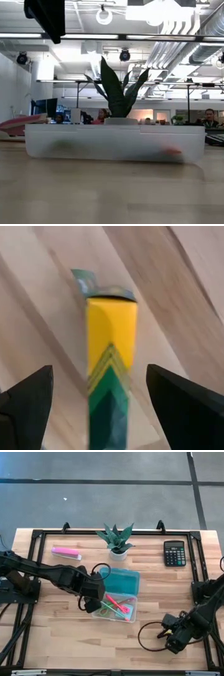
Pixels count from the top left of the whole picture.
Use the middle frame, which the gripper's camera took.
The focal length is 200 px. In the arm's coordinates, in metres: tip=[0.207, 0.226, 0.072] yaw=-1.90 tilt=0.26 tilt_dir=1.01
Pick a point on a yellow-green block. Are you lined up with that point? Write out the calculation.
Yellow-green block: pixel (111, 344)
Where the gripper would land: (104, 368)
Error right in the image ~ 0.002 m
Error up in the image ~ 0.015 m
Image right, in the arm's axes = (cos(yaw), sin(yaw)) = (cos(-1.90), sin(-1.90)) = (-0.323, -0.946)
Image up, in the arm's axes = (-sin(yaw), cos(yaw)) = (0.946, -0.323)
Move = error right * image right + error up * image up = 0.002 * (-0.323, -0.946) + 0.015 * (0.946, -0.323) = (0.014, -0.007) m
Goal = tip + move = (0.207, 0.226) + (0.014, -0.007) = (0.221, 0.219) m
Distance to move = sqrt(0.014**2 + (-0.007)**2) = 0.016 m
Lined up (within 0.02 m)? 0.016 < 0.02, so yes
